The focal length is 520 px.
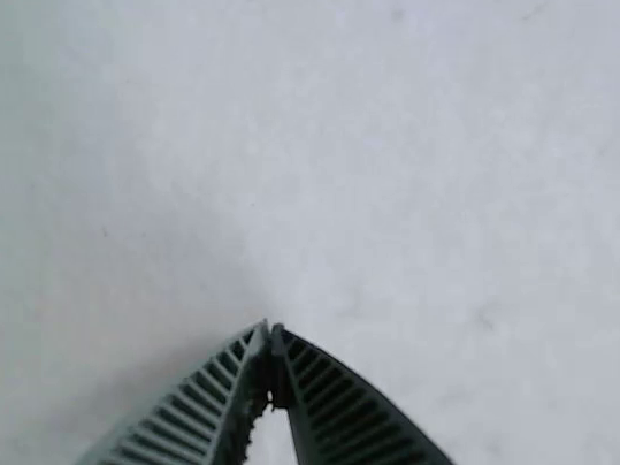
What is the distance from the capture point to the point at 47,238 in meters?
0.129

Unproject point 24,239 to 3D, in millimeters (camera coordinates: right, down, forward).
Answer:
(-71, 2, 129)

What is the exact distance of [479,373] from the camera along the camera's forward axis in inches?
5.21

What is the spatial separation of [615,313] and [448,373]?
47 millimetres

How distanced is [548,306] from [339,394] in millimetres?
66

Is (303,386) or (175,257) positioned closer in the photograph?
(303,386)

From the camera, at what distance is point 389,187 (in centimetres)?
13.6

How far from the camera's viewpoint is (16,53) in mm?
134

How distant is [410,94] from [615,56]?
0.057m

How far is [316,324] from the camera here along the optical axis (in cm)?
13.1

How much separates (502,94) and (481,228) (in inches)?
1.42

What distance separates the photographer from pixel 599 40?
5.66 inches

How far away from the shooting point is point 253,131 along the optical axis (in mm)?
135

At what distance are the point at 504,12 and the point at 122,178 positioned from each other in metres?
0.110

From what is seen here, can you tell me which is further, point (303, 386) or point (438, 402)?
point (438, 402)

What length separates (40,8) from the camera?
0.136m

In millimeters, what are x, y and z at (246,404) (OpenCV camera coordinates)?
(-13, 34, 102)

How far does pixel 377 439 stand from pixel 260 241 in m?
0.060

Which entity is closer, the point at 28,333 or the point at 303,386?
the point at 303,386

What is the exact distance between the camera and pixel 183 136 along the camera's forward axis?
0.440ft

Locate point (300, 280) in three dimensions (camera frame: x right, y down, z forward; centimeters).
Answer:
(-0.2, 1.2, 13.2)
